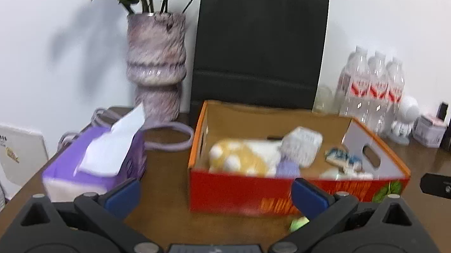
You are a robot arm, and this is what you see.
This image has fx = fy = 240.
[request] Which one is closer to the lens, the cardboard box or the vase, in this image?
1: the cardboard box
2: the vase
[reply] 1
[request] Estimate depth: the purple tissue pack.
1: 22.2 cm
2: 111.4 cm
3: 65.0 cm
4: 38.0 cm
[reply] 1
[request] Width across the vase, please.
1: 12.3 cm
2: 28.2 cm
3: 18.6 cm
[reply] 1
